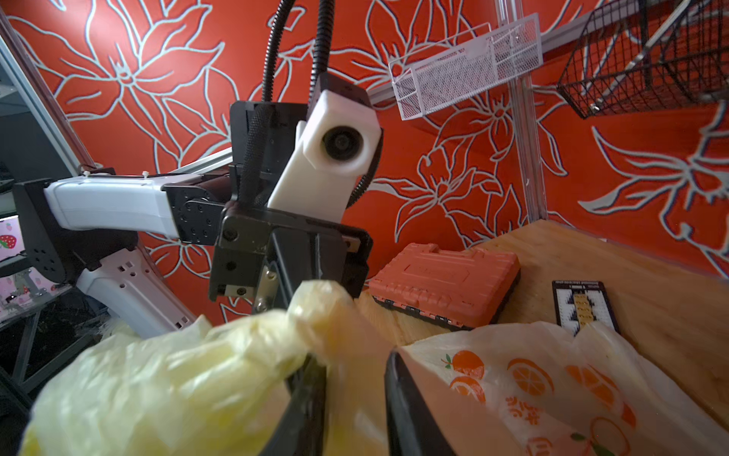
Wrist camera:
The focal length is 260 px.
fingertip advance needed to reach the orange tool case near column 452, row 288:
31.3 cm.
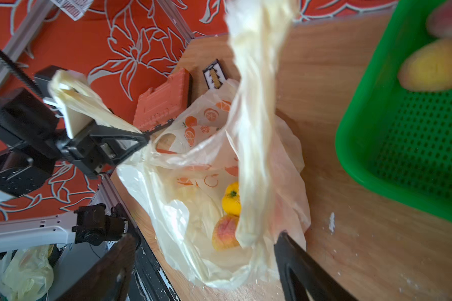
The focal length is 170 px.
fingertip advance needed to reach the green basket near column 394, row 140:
18.1 cm.
